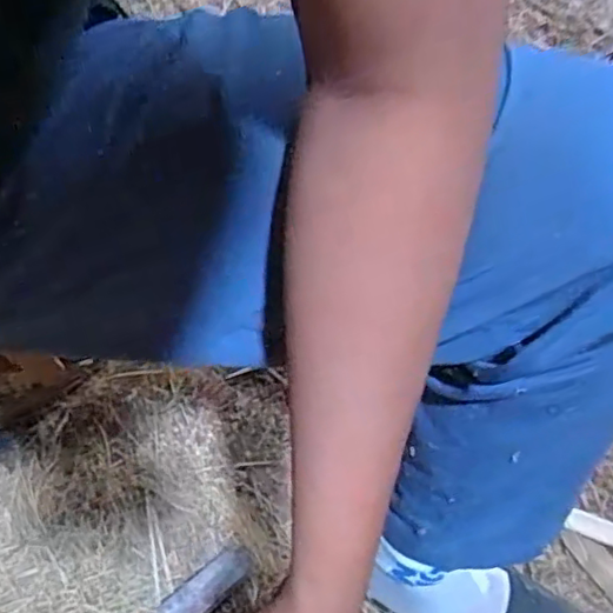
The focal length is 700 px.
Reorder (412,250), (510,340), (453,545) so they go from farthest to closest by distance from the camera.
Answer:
1. (453,545)
2. (510,340)
3. (412,250)

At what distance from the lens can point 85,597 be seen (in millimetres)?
658

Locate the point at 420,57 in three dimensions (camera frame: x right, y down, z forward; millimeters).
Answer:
(39, -84, 273)

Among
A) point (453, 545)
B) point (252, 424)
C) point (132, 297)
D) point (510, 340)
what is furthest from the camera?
point (252, 424)

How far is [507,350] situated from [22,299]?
0.911 ft

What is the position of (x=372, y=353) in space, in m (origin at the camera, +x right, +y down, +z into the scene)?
(0.027, 0.021, 0.298)

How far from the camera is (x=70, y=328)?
429mm

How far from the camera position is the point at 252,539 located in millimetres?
700

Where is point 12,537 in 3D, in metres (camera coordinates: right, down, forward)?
(-0.315, 0.245, 0.700)

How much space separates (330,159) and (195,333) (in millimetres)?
166

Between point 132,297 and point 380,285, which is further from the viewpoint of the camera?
point 132,297

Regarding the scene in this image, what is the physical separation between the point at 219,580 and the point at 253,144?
45.4 centimetres

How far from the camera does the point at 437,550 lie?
1.889 ft

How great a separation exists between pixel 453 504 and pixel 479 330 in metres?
0.19

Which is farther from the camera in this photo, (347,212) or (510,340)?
(510,340)

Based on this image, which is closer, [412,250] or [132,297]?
[412,250]

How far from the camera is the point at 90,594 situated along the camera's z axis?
65.9 centimetres

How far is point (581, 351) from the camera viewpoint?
0.35m

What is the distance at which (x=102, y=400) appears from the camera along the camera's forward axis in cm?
71.5

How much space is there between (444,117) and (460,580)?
0.51 meters

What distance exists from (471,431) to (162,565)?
0.39m

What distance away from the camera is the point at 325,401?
12.33 inches

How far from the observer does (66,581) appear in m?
0.67
